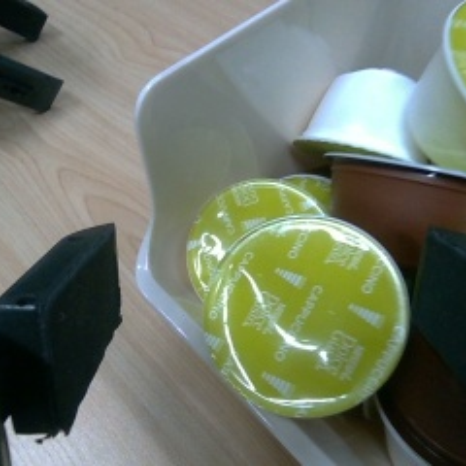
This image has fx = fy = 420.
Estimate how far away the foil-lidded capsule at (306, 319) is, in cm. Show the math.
Real span ≈ 5.2 cm
Opposite edges: (266, 411), (348, 226)
Span in pixels = sqrt((348 - 266)^2 + (411 - 226)^2) = 202 px
Depth = focal length * real span / span in pixels = 420 * 5.2 / 202 = 10.8 cm
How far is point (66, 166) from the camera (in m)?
0.247
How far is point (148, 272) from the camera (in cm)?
14.0
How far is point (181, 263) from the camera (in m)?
0.155
